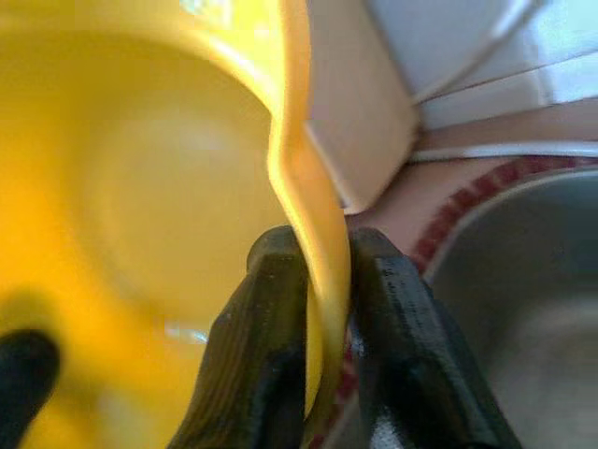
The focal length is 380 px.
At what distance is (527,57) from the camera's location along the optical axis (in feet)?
1.012

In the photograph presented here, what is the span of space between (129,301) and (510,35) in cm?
34.5

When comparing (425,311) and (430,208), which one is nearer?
(425,311)

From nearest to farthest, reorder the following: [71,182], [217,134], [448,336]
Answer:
[448,336] < [217,134] < [71,182]

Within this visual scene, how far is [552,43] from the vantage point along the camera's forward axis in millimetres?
291

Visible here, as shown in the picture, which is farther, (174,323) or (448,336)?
(174,323)

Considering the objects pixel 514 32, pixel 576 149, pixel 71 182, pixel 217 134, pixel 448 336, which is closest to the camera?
pixel 448 336

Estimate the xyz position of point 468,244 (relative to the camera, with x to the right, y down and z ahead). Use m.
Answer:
(0.140, 0.019, 0.294)

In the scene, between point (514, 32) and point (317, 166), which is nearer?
point (317, 166)

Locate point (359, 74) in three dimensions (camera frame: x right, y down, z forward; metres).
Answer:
(0.057, -0.127, 0.322)

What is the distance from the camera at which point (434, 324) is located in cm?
6.0

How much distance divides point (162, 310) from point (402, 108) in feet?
1.017

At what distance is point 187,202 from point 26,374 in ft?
0.246

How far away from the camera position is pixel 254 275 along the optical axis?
0.069 m

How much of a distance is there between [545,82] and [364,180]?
174 millimetres

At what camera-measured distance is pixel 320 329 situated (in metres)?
0.071

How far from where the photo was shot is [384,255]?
7.4 centimetres

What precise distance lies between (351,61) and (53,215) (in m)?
0.265

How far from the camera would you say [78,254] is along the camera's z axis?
0.453 feet

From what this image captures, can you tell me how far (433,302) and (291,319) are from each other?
2.5cm

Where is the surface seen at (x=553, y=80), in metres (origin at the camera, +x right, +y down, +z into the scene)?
(0.219, -0.117, 0.307)

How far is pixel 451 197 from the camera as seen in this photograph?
30.4cm

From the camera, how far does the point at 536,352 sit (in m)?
0.305
